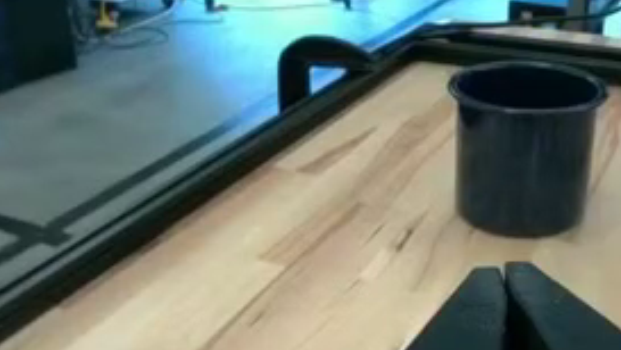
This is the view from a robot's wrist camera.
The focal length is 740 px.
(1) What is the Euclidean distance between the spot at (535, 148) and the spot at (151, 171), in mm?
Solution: Best guess: 2300 mm.
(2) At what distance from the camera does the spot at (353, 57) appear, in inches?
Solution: Depth: 28.6 in.
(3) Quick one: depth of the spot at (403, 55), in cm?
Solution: 79.0 cm from the camera.
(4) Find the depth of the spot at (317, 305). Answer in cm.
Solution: Around 41.3 cm.
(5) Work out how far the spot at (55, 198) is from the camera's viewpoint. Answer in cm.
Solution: 248.3 cm or so.
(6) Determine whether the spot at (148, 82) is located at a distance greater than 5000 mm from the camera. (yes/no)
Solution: No.
